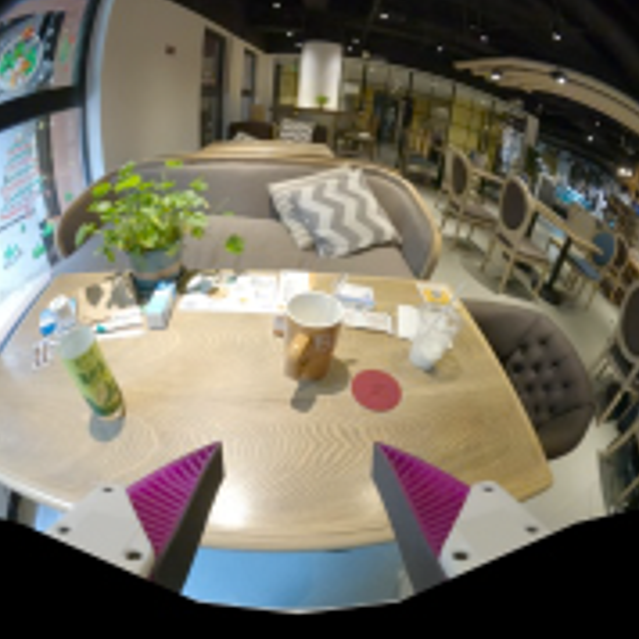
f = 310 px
1. Is the spot at pixel (217, 80) farther from the camera than the red coaster near (375, 389)? Answer yes or no.
yes
2. Give the depth of the potted green plant near (148, 217) relative to the camera.
about 54.3 centimetres
3. the camera and the grey upholstered chair near (547, 360) more than 50 centimetres apart? Answer yes or no.
yes
4. Give the depth of the light wooden table near (238, 414) relative to the camera.
about 45.4 centimetres
5. How far back is the spot at pixel (98, 138) relative to the tan cup near (314, 332), as seen by the camera?
about 84.6 centimetres
6. The patterned cushion near (335, 210) — depth?
about 134.2 centimetres
7. How far from the camera would you say the spot at pixel (536, 303) is?
about 244.0 centimetres
8. The spot at pixel (105, 156) vs the spot at pixel (543, 457), which is nearer the lens?
the spot at pixel (543, 457)
